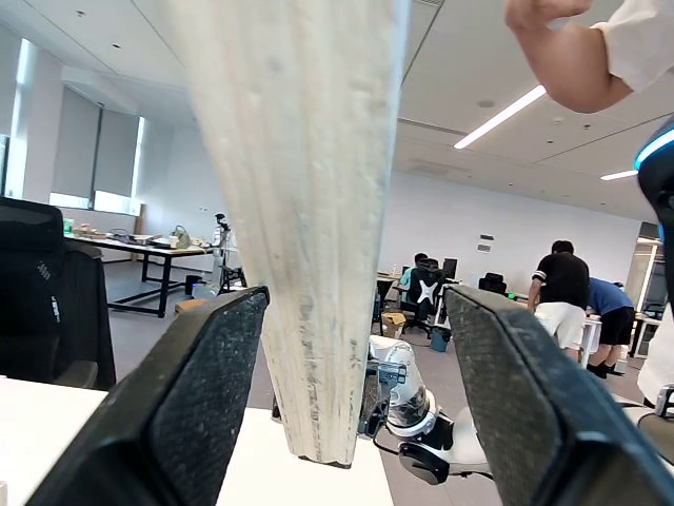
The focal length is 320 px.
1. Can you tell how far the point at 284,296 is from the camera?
105 millimetres.
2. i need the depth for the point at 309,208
86 millimetres.
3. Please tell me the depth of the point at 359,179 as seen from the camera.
81 millimetres.
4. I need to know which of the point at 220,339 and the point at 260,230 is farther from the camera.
The point at 260,230.
